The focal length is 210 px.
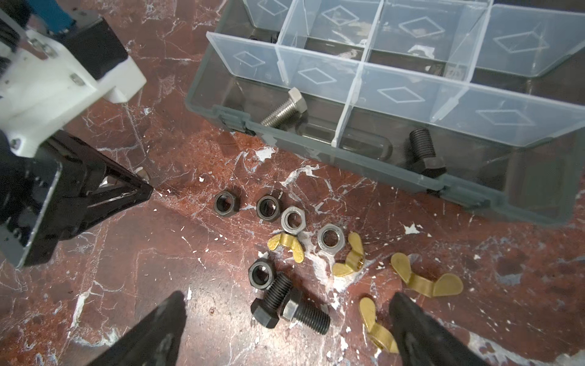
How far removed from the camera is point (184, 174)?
0.241 m

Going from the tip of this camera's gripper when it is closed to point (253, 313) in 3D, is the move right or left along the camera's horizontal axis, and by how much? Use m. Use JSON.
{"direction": "left", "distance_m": 0.025}

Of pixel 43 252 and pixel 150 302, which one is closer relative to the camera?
pixel 43 252

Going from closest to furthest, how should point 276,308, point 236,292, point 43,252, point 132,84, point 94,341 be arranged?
1. point 43,252
2. point 132,84
3. point 276,308
4. point 236,292
5. point 94,341

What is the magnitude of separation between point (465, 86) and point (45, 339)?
1.552 ft

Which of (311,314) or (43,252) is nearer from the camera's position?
(43,252)

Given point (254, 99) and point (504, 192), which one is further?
point (254, 99)

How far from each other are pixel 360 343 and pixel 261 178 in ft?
0.548

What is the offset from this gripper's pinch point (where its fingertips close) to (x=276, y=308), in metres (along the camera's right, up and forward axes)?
(-0.006, -0.052, 0.087)

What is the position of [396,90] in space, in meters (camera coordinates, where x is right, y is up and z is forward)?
(0.090, 0.071, 0.167)

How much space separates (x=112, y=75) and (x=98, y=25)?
2.7 centimetres

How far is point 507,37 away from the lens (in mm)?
162

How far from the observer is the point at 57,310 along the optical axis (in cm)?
24.3

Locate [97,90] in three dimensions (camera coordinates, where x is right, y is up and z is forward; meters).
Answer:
(-0.126, 0.060, 0.139)

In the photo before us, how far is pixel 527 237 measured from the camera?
16.7 cm

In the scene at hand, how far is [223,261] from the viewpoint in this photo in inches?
8.40

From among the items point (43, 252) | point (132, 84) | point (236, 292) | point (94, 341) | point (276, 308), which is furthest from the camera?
point (94, 341)

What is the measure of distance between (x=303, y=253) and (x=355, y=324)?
0.237ft

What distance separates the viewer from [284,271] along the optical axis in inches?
7.85

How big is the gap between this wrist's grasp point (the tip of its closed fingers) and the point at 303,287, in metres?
0.108

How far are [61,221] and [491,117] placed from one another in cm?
30.4

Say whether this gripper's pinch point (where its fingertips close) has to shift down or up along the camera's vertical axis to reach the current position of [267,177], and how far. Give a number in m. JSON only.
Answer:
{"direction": "up", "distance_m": 0.057}

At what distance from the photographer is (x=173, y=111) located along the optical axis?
261 millimetres

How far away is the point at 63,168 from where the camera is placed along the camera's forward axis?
4.69 inches

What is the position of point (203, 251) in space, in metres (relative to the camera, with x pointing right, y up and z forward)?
(-0.086, -0.067, 0.219)

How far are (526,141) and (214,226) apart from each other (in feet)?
0.932

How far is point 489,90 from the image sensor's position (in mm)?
135
